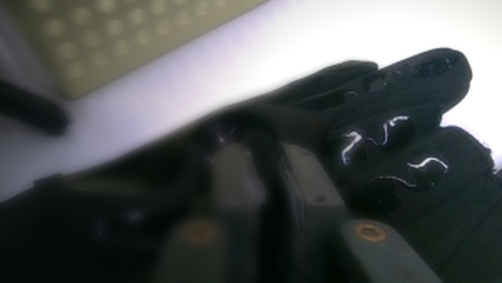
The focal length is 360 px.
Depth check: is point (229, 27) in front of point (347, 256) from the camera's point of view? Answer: no
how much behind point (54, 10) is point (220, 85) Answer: 0.049 meters
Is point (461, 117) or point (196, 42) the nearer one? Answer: point (461, 117)
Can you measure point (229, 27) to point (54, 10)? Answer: 0.119 meters
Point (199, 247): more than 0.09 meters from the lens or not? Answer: no
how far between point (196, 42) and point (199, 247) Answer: 0.212 meters
